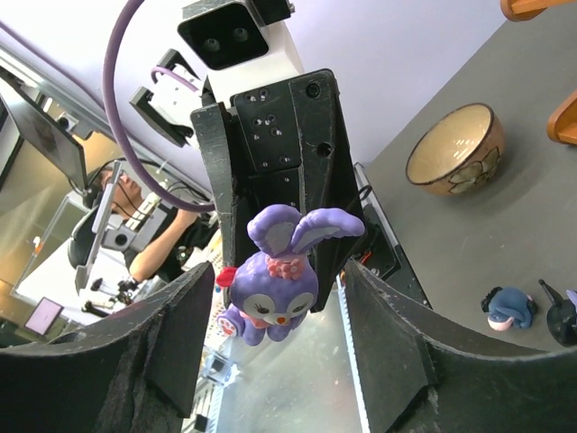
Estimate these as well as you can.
> How far from the camera would you say the point at 22,270 is? (Unit: centimetres) No need to be exact. Digits only.
304
> What's the camera depth reading for the black toy located at 559,319? (Unit: centimetres) No need to be exact. Digits only.
24
> which is nearer, the point at 7,271 or the blue toy located at 505,306
blue toy located at 505,306
> The point at 347,407 is how far from the camera? (Unit: centimetres) No need to be exact. Digits only.
42
> The point at 164,306 closer than 7 centimetres to the lens? Reply YES or NO.
NO
